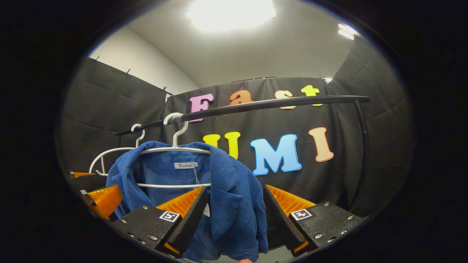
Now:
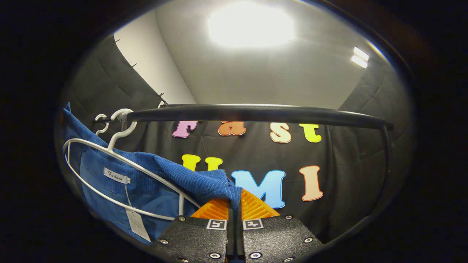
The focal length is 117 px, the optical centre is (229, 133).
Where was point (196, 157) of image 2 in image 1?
[216, 135]
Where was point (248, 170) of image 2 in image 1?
[264, 137]
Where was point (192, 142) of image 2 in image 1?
[208, 123]
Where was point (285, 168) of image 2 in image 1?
[295, 132]
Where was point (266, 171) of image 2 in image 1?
[280, 136]
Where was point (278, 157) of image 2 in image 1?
[287, 123]
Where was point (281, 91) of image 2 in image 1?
[278, 61]
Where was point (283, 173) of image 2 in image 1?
[294, 136]
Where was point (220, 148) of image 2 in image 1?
[235, 123]
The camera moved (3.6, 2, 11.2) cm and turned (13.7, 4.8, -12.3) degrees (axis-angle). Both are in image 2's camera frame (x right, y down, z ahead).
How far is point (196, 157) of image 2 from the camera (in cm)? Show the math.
Same point in image 1: (216, 135)
Lens distortion: small
Without the rotation = (216, 135) rotated by (-13.7, -4.8, 12.3) degrees = (202, 160)
Shift in x = 202 − 196 = 6 px, too small to triangulate
Estimated depth ≈ 82.2 cm
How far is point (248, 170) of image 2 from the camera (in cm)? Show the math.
Same point in image 1: (264, 137)
Lens distortion: too large to triangulate
Estimated depth ≈ 72.2 cm
